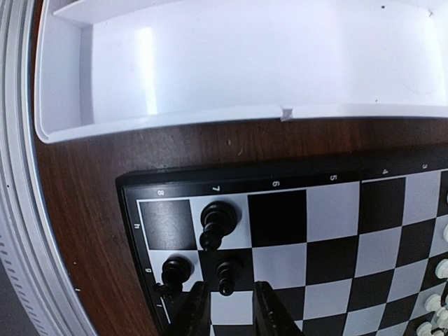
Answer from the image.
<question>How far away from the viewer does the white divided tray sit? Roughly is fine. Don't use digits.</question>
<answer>Thirteen centimetres.</answer>
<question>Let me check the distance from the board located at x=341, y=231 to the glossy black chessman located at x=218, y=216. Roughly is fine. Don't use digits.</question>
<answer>Seven centimetres.</answer>
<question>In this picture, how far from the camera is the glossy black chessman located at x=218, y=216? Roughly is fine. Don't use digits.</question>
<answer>Twelve centimetres.</answer>
